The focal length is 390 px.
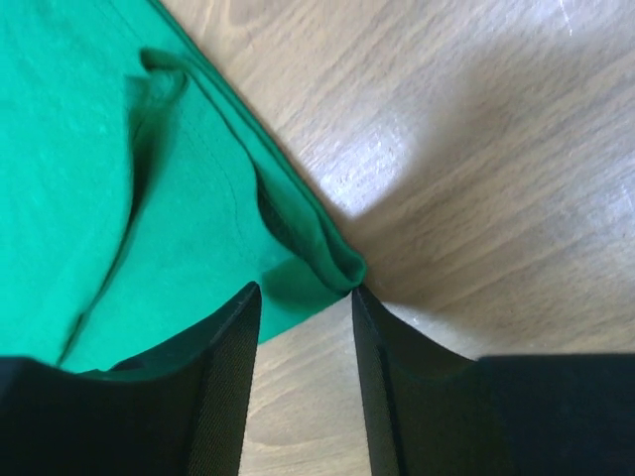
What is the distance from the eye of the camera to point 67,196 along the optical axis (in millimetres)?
210

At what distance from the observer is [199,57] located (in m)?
0.144

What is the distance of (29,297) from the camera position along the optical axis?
0.887ft

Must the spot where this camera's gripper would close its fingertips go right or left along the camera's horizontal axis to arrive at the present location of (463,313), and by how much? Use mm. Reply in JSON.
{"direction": "right", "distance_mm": 56}

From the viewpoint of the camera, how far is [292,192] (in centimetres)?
14.7

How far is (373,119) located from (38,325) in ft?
0.936

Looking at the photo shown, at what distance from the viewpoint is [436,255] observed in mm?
134

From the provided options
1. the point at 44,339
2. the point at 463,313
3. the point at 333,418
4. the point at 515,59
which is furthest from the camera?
the point at 44,339

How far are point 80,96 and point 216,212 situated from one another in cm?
8.8

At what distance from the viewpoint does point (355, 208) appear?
14.1 cm

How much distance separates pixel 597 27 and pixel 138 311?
0.230 m

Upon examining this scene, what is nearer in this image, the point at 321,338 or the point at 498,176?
the point at 498,176

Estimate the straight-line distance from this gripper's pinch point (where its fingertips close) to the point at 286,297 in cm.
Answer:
1.7

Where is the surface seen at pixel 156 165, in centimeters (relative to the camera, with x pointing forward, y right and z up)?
(16.9, -7.2, 3.3)

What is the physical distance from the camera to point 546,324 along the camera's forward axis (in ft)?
0.410

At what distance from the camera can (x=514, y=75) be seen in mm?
106

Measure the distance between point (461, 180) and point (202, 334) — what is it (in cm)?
8.8

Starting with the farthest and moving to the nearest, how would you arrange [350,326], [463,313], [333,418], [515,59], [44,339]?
1. [44,339]
2. [333,418]
3. [350,326]
4. [463,313]
5. [515,59]

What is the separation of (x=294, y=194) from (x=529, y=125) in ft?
0.262

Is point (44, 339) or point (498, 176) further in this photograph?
point (44, 339)

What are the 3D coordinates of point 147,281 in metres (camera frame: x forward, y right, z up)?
(0.203, -0.090, -0.021)

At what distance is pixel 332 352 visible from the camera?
0.556 feet

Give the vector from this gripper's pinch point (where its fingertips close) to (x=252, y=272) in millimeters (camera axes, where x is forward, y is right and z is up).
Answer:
(19, -23, 6)

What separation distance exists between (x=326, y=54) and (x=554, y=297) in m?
0.106

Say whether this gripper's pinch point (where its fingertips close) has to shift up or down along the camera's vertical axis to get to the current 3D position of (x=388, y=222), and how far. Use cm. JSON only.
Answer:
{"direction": "up", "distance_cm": 2.6}

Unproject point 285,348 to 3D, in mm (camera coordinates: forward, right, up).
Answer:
(181, -16, -50)

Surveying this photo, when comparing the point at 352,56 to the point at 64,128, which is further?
the point at 64,128
